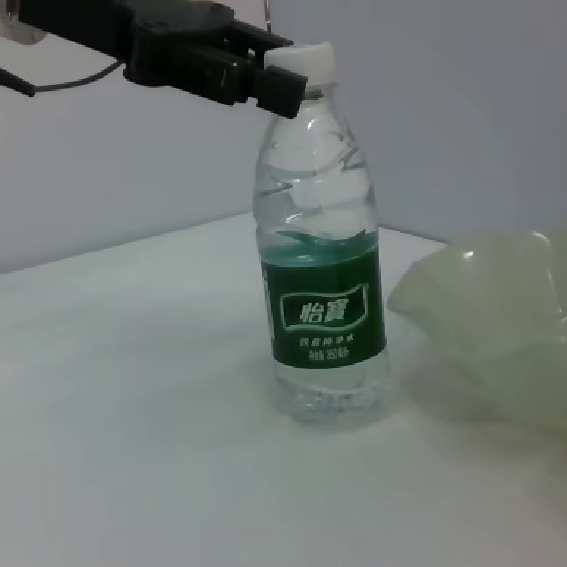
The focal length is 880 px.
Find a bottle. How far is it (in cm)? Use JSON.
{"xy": [315, 201], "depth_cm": 40.8}
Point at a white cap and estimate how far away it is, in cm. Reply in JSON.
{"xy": [312, 62], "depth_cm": 39.5}
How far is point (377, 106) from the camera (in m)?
0.767
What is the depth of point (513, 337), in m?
0.509
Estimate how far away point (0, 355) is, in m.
0.628
